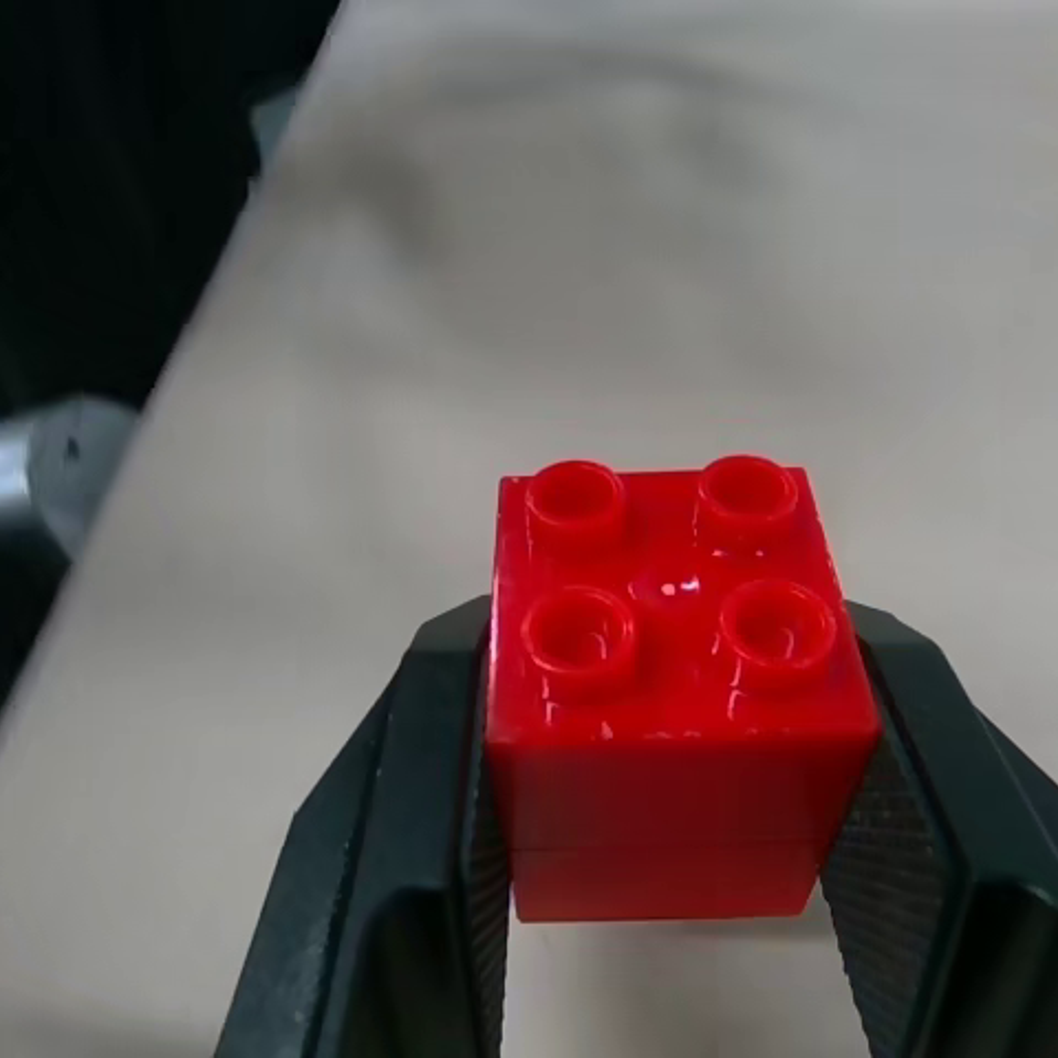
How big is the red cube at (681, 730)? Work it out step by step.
Real size ≈ 4.3 cm
Edge pixels: (676, 471), (686, 914)
Size in pixels = sqrt((686 - 676)^2 + (914 - 471)^2) = 443 px
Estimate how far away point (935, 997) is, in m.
0.063
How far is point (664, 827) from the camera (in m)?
0.075
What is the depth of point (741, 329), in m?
0.177
